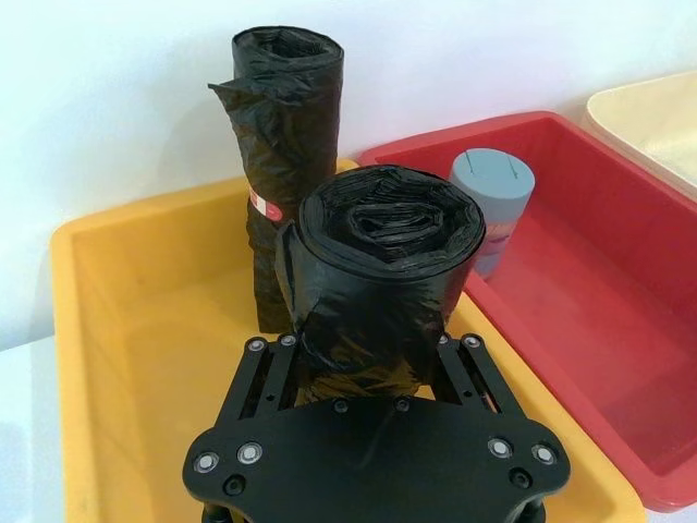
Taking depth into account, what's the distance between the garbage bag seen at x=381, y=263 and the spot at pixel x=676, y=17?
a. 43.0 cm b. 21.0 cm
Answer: a
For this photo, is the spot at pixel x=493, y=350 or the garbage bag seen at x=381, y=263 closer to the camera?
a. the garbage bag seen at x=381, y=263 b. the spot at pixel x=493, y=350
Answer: a
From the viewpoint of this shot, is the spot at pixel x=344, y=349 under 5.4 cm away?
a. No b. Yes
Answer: a
